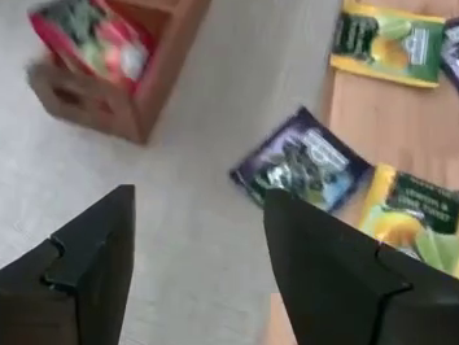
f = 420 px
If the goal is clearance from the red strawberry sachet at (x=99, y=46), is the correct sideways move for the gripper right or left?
right
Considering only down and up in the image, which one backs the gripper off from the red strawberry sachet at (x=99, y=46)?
down
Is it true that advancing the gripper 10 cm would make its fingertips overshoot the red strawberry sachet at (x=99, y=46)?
no
